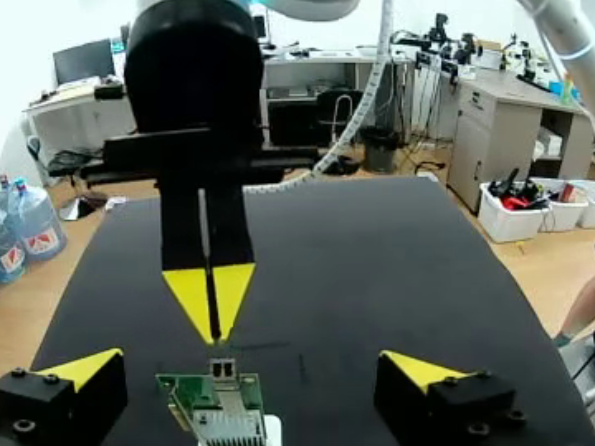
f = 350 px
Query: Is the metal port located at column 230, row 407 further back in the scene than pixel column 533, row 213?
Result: no
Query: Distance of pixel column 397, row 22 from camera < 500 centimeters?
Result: yes
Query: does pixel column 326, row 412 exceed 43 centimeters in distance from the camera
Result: no
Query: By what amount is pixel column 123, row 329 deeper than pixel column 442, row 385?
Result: 31.3 centimeters
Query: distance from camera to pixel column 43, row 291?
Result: 141.9 centimeters
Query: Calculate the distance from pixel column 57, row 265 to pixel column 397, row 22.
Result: 308.5 centimeters
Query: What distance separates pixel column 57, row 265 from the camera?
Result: 160.3 centimeters
